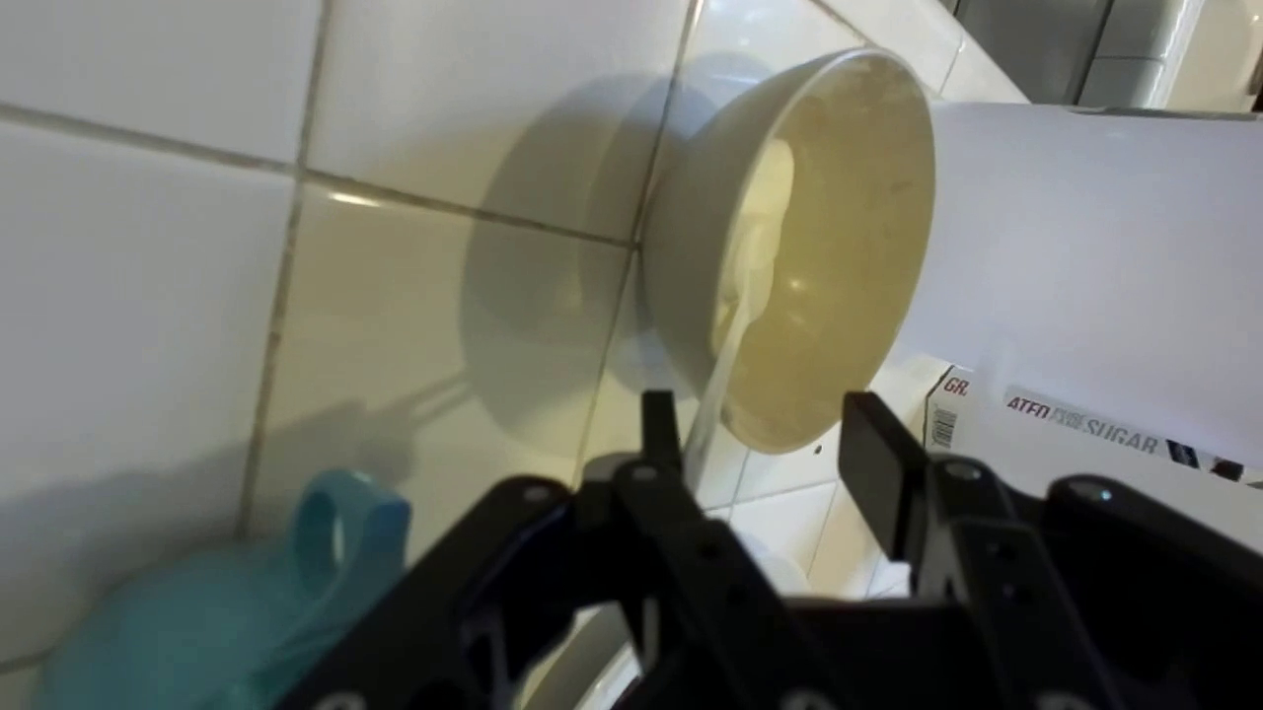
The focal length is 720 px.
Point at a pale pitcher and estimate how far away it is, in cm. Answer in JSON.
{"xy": [197, 618], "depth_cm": 13.5}
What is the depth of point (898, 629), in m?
0.09
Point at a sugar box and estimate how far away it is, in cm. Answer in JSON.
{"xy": [1066, 444], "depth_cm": 25.7}
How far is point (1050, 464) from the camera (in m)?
0.26
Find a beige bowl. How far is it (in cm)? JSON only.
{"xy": [691, 226], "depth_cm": 19.4}
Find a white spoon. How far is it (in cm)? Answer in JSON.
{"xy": [752, 280], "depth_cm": 26.8}
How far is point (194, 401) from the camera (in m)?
0.16
